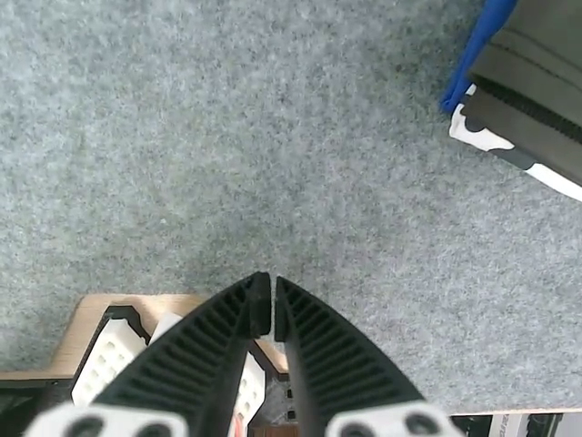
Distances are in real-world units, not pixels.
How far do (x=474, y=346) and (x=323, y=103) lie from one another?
172 millimetres

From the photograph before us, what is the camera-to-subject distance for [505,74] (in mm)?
153

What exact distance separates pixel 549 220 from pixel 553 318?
2.53 inches

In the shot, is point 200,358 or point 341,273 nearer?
point 200,358

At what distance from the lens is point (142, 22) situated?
18.5cm

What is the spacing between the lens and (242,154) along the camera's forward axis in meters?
0.206

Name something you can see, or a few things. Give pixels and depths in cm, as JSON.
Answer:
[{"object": "black shirt", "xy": [536, 82], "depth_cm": 15.3}]

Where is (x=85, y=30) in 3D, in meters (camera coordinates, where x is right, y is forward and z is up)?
(-0.096, 0.185, 0.085)

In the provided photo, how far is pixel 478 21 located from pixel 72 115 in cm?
19.3

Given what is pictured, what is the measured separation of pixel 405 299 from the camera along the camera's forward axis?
23.8 cm

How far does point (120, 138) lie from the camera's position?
0.202 m

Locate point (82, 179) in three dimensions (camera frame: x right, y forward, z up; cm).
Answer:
(-11.0, 20.9, 2.0)

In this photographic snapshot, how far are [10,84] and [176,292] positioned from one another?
0.130 metres

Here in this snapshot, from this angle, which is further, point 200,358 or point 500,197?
point 500,197

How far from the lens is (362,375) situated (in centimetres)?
9.0

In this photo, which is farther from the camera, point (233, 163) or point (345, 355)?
point (233, 163)

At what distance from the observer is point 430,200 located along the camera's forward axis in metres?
0.218

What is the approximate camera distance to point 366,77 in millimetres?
195
